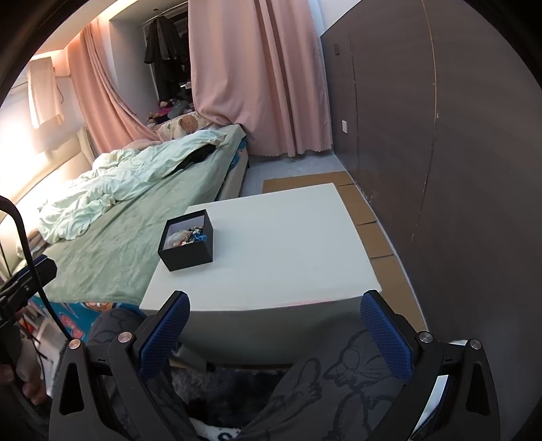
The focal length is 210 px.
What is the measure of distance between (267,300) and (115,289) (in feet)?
1.219

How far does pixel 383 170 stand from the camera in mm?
890

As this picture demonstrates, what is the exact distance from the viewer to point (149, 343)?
0.064 metres

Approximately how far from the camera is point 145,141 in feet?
5.087

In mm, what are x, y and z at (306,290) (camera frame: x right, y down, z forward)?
(51, 89, 316)

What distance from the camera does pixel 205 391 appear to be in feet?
1.729

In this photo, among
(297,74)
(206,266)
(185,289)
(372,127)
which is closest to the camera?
(185,289)

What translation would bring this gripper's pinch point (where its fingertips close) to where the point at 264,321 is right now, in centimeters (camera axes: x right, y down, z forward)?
(-1.7, 10.9, 19.6)

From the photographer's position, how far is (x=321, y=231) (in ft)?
1.374

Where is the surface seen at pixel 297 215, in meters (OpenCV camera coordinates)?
(0.054, -0.042, 0.477)

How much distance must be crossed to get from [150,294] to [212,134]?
94.6cm

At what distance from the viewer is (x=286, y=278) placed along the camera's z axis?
345 mm

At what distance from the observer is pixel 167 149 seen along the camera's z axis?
1.204m

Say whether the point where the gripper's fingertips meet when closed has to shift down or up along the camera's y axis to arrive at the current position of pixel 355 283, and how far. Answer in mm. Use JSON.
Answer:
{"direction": "down", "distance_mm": 42}

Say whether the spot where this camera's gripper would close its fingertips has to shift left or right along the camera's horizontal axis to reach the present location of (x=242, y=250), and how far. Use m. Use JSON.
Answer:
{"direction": "left", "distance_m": 0.066}

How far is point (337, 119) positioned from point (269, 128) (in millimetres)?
597

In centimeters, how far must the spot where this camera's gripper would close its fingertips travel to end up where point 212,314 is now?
23.8

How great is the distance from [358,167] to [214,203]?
3.501 feet

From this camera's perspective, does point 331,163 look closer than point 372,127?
No

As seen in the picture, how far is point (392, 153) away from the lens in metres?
0.768

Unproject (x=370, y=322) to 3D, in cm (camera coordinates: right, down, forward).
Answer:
(5.1, 4.7, 9.4)

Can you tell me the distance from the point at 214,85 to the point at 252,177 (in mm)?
901

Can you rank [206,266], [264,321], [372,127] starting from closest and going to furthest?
[264,321]
[206,266]
[372,127]

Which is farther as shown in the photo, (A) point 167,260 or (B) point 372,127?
(B) point 372,127

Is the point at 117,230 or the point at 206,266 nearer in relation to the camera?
the point at 206,266

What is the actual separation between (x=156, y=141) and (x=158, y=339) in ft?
6.976

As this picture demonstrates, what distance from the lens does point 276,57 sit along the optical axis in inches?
48.49
